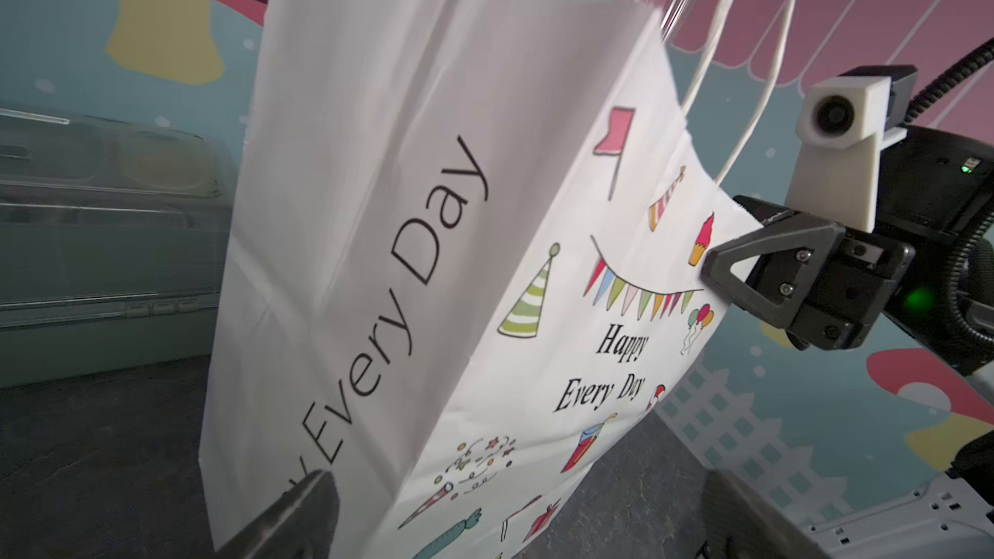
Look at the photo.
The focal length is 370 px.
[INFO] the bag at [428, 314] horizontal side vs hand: Left
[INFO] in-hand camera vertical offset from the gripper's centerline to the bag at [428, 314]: 23 millimetres up
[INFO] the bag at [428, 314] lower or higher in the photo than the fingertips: Higher
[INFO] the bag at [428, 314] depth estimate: 125 millimetres
